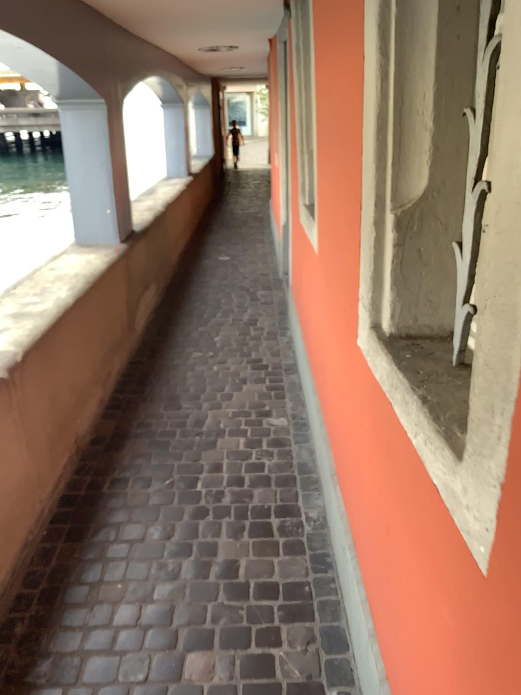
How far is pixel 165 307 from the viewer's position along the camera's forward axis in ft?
15.1

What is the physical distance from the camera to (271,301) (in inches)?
183

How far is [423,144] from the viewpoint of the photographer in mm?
1198

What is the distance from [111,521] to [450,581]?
1.67m

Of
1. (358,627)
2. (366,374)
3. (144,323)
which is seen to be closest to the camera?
(366,374)

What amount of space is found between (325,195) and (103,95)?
2.33 meters

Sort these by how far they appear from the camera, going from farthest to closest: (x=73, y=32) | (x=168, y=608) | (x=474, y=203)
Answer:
(x=73, y=32), (x=168, y=608), (x=474, y=203)

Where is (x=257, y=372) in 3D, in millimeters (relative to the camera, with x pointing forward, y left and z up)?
(3432, 9, -188)

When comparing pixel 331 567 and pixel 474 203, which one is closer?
pixel 474 203

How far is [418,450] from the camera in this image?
102cm

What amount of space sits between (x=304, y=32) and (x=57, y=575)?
7.80ft

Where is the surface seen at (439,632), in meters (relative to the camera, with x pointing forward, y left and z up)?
(0.91, -0.28, -0.45)

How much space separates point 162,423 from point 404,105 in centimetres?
209

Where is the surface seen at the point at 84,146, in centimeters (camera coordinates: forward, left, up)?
(362, 108, 120)

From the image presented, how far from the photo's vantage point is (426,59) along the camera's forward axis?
1.14 m

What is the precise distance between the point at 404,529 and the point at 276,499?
1276 mm

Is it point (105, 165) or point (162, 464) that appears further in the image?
point (105, 165)

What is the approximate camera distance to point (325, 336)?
194 centimetres

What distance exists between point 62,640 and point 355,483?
3.28ft

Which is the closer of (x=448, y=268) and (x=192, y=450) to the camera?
(x=448, y=268)

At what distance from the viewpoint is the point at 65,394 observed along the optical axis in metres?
2.57

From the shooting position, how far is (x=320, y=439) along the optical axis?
9.04 ft

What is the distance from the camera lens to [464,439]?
81cm
